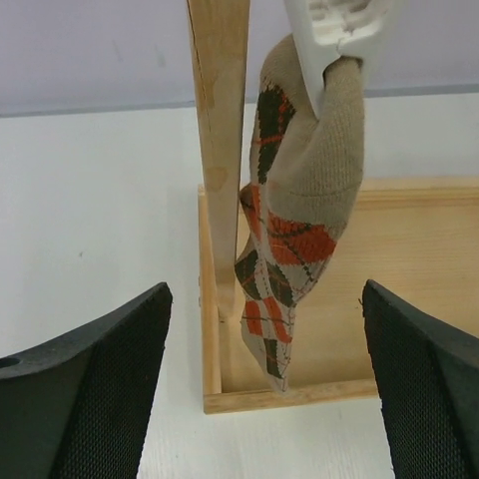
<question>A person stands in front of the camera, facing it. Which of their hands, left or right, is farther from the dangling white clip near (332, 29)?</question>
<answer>right</answer>
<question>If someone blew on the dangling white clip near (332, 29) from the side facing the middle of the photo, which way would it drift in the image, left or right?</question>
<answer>right</answer>
